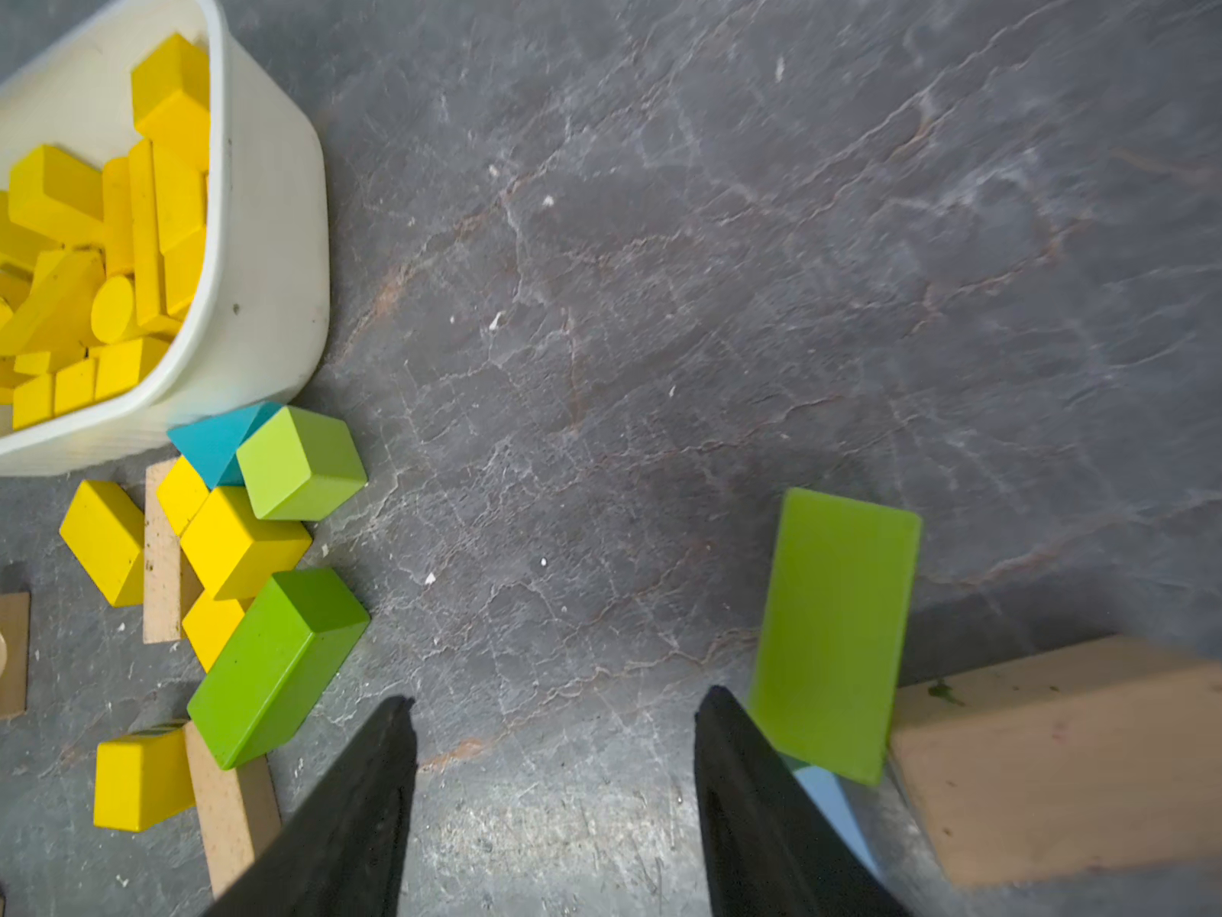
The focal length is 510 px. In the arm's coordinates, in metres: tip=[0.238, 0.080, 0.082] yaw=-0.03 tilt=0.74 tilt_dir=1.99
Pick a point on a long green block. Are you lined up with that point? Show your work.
Long green block: pixel (275, 662)
Where the gripper would land if it went straight down: (638, 659)
Gap right in the picture ≈ -0.122 m
Gap up in the picture ≈ -0.005 m
Picture right, in the arm's axes = (cos(yaw), sin(yaw)) = (cos(-0.03), sin(-0.03)) = (1.000, -0.030)
Picture up, in the arm's axes = (-sin(yaw), cos(yaw)) = (0.030, 1.000)
Move = gap right × picture right + gap up × picture up = -0.122 × (1.000, -0.030) + (-0.005) × (0.030, 1.000) = (-0.122, -0.001) m
Goal = tip + move = (0.238, 0.080) + (-0.122, -0.001) = (0.116, 0.079) m
Distance to move = √((-0.122)² + (-0.001)²) = 0.122 m
Lined up (within 0.02 m)? 0.122 ≥ 0.02, so no
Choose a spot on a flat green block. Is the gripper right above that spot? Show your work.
Flat green block: pixel (836, 627)
Where the gripper would land if it went straight down: (638, 659)
Gap right in the picture ≈ 0.054 m
Gap up in the picture ≈ 0.016 m
Picture right, in the arm's axes = (cos(yaw), sin(yaw)) = (cos(-0.03), sin(-0.03)) = (1.000, -0.030)
Picture up, in the arm's axes = (-sin(yaw), cos(yaw)) = (0.030, 1.000)
Move = gap right × picture right + gap up × picture up = 0.054 × (1.000, -0.030) + 0.016 × (0.030, 1.000) = (0.054, 0.014) m
Goal = tip + move = (0.238, 0.080) + (0.054, 0.014) = (0.292, 0.094) m
Distance to move = √(0.054² + 0.014²) = 0.056 m
Lined up (within 0.02 m)? 0.056 ≥ 0.02, so no
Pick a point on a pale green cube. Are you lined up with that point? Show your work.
Pale green cube: pixel (301, 464)
Where the gripper would land if it went straight down: (638, 659)
Gap right in the picture ≈ -0.114 m
Gap up in the picture ≈ 0.060 m
Picture right, in the arm's axes = (cos(yaw), sin(yaw)) = (cos(-0.03), sin(-0.03)) = (1.000, -0.030)
Picture up, in the arm's axes = (-sin(yaw), cos(yaw)) = (0.030, 1.000)
Move = gap right × picture right + gap up × picture up = -0.114 × (1.000, -0.030) + 0.060 × (0.030, 1.000) = (-0.112, 0.063) m
Goal = tip + move = (0.238, 0.080) + (-0.112, 0.063) = (0.126, 0.143) m
Distance to move = √((-0.112)² + 0.063²) = 0.129 m
Lined up (within 0.02 m)? 0.129 ≥ 0.02, so no
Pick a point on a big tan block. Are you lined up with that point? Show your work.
Big tan block: pixel (1089, 761)
Where the gripper would land if it went straight down: (638, 659)
Gap right in the picture ≈ 0.096 m
Gap up in the picture ≈ -0.006 m
Picture right, in the arm's axes = (cos(yaw), sin(yaw)) = (cos(-0.03), sin(-0.03)) = (1.000, -0.030)
Picture up, in the arm's axes = (-sin(yaw), cos(yaw)) = (0.030, 1.000)
Move = gap right × picture right + gap up × picture up = 0.096 × (1.000, -0.030) + (-0.006) × (0.030, 1.000) = (0.096, -0.009) m
Goal = tip + move = (0.238, 0.080) + (0.096, -0.009) = (0.334, 0.071) m
Distance to move = √(0.096² + (-0.009)²) = 0.096 m
Lined up (within 0.02 m)? 0.096 ≥ 0.02, so no
